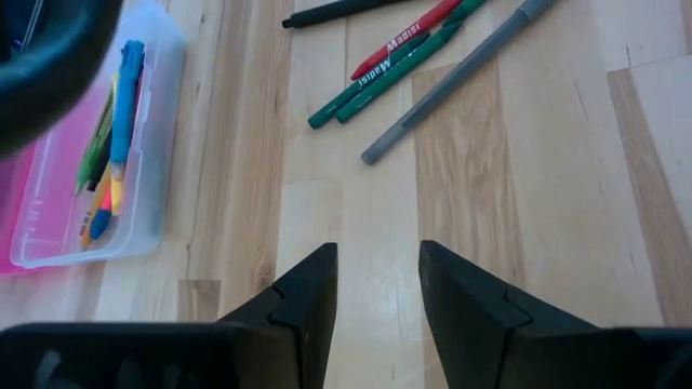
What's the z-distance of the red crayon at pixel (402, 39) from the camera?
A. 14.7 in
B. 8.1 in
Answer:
B.
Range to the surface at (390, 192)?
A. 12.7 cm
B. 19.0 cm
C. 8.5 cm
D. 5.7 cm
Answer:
B.
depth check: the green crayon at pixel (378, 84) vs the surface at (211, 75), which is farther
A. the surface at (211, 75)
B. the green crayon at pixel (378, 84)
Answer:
A.
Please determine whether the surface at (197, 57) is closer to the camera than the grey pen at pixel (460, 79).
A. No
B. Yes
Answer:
A.
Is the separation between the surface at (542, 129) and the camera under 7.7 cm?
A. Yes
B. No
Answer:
B.
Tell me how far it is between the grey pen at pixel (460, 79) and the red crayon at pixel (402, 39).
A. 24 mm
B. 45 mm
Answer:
B.
